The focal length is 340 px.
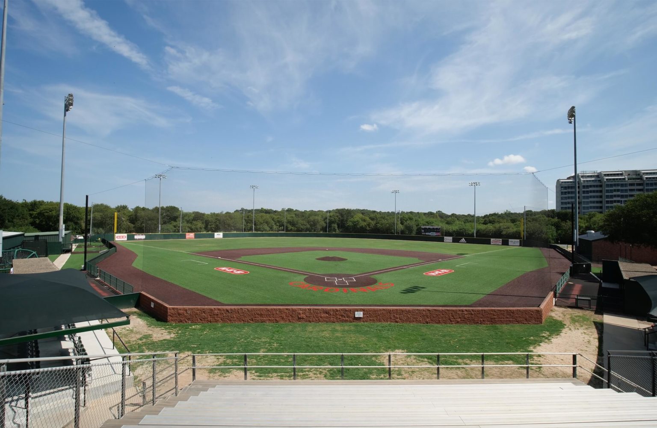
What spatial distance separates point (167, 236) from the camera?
63.5 meters

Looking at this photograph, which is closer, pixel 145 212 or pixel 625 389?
pixel 625 389

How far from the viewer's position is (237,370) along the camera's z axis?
489 inches

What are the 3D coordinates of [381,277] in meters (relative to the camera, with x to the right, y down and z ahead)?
(4.52, 5.45, 28.69)

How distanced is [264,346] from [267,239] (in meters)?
58.9

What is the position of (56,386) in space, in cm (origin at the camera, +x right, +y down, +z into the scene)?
(-762, 484, 940)

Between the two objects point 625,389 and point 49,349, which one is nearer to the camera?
point 625,389

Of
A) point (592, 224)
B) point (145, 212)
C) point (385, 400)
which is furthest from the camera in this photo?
point (592, 224)

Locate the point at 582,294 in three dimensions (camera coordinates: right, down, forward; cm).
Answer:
(1943, 614, 2564)

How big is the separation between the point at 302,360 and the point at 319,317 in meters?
4.68

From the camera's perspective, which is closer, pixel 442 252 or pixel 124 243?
pixel 442 252

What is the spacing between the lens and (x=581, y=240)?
160ft

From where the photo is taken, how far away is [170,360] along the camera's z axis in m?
12.2

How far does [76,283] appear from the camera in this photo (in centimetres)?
1277

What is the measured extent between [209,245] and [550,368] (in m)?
51.3

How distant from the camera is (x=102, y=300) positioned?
35.8 feet

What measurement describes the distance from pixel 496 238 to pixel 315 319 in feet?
181

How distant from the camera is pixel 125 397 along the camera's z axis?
9445 millimetres

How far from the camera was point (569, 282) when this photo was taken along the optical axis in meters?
30.3

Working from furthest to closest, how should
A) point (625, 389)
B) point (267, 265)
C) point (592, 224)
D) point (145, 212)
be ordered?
point (592, 224), point (267, 265), point (145, 212), point (625, 389)

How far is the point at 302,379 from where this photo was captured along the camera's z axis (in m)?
11.7

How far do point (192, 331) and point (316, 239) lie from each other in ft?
195

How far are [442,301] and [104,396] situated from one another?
17.7 meters
